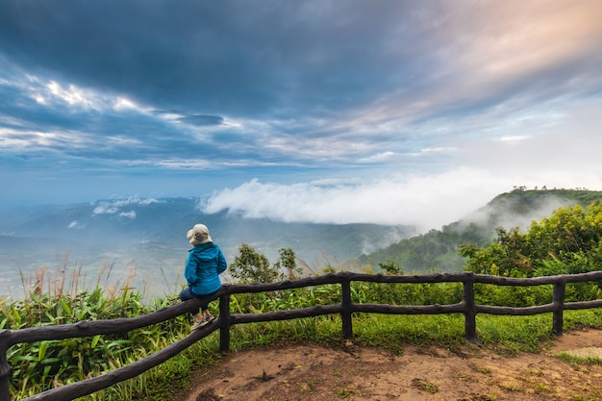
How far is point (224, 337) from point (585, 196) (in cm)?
3728

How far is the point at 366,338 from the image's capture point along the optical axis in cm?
568

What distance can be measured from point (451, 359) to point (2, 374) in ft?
18.4

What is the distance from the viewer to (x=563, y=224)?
11805 mm

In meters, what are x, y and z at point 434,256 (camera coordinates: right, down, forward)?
(25.53, 10.69, 61.00)

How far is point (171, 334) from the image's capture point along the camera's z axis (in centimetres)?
582

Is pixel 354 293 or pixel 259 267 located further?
pixel 259 267

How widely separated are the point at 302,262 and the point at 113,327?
5.11 meters

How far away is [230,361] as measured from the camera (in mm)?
5059

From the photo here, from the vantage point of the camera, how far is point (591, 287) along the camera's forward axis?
8.16 meters

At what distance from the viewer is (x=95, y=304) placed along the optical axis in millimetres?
6445

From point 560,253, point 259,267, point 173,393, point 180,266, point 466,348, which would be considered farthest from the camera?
point 560,253

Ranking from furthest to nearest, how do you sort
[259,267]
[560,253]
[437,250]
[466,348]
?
1. [437,250]
2. [560,253]
3. [259,267]
4. [466,348]

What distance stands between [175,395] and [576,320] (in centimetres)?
801

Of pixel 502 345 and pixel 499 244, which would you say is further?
pixel 499 244

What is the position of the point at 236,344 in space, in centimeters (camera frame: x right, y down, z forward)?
(-112, 250, 551)

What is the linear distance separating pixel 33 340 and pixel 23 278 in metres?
4.14

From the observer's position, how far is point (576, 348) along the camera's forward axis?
564 cm

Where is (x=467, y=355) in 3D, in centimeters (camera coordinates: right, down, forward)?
(273, 253, 520)

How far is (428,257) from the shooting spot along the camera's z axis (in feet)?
203

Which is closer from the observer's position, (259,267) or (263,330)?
(263,330)

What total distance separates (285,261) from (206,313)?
3.98 m

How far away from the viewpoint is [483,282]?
19.1 ft
